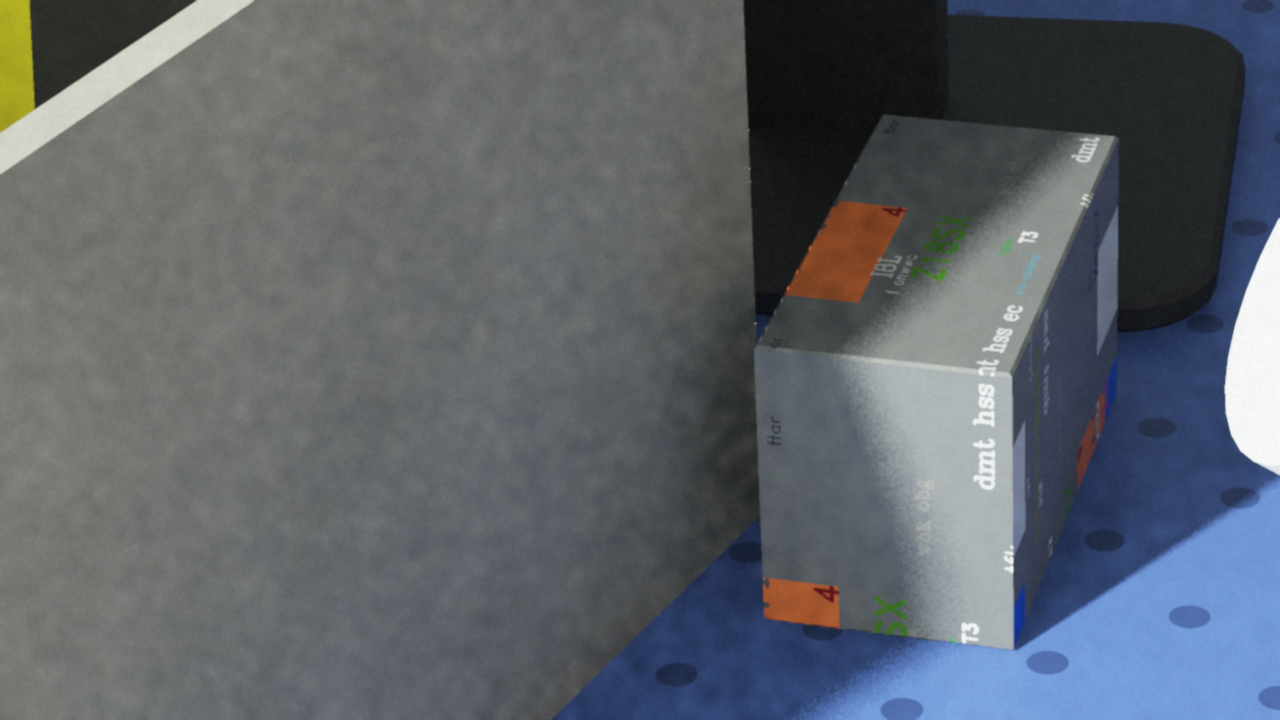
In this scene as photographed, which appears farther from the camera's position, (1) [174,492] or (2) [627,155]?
(2) [627,155]

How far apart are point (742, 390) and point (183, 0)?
172mm

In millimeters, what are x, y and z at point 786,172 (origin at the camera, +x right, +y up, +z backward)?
(41, 52, -1222)

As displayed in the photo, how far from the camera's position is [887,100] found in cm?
123.5

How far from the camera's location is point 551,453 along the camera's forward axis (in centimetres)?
98.7

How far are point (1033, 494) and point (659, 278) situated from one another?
0.338 ft

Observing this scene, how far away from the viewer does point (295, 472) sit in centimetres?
89.5

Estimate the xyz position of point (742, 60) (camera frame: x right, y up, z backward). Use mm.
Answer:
(24, 70, -1025)

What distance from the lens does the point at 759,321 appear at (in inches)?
46.11

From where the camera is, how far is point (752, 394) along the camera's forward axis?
1.069 metres

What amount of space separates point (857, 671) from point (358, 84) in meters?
0.221

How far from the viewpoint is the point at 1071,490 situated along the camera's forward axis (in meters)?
1.081

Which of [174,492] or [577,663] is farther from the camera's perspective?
[577,663]

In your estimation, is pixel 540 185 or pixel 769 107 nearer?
pixel 540 185

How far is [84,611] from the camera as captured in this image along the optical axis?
840 mm

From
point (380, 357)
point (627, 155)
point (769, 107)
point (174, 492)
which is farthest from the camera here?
point (769, 107)

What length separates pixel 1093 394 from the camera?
1096 millimetres

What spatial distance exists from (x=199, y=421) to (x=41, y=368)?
5.6 centimetres

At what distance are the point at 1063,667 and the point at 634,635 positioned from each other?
10.2 centimetres

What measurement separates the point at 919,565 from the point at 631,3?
0.501 ft

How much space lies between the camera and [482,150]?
0.931 metres

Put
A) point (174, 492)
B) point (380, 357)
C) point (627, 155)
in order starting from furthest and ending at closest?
point (627, 155) → point (380, 357) → point (174, 492)

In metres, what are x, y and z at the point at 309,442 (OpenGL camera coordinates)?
(-0.067, -0.017, -0.897)
